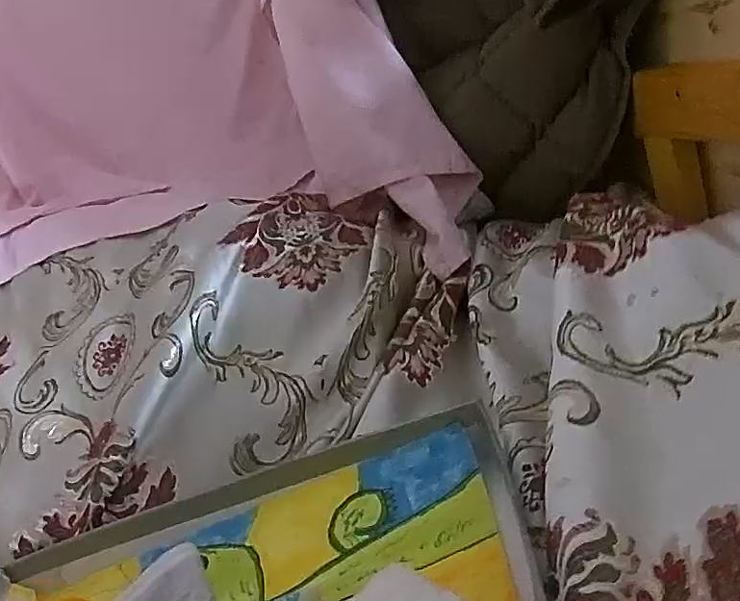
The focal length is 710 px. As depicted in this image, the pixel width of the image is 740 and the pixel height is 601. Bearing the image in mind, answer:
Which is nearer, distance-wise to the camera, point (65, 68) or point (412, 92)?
point (412, 92)

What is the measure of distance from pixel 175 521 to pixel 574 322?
27.2 cm

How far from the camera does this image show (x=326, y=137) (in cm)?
66.6

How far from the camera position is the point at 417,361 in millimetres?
516

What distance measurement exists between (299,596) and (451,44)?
0.512m

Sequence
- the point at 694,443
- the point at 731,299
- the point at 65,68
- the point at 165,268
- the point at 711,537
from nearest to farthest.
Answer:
the point at 711,537 → the point at 694,443 → the point at 731,299 → the point at 165,268 → the point at 65,68

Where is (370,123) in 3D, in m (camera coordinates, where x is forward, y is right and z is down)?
(0.636, -0.002, -0.162)

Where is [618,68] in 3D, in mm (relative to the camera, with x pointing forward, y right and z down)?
(543, 196, -198)

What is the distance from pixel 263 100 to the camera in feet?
2.990

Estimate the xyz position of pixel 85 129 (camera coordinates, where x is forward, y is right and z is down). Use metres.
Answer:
(0.899, -0.382, -0.246)

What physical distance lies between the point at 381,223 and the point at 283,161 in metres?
0.330

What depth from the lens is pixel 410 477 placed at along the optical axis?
0.384 m

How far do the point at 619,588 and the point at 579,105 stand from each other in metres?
0.442

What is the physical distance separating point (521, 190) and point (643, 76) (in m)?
0.155

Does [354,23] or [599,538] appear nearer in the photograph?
[599,538]

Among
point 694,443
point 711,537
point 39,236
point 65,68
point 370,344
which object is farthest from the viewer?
point 65,68

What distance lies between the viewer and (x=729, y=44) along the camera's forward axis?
1.422 feet

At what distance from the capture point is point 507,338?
1.599 ft

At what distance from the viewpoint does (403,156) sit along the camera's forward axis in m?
0.631

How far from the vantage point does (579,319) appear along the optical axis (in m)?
0.349

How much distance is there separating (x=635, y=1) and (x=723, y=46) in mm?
92

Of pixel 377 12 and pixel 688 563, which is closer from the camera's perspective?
pixel 688 563

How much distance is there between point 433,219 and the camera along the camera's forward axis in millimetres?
609
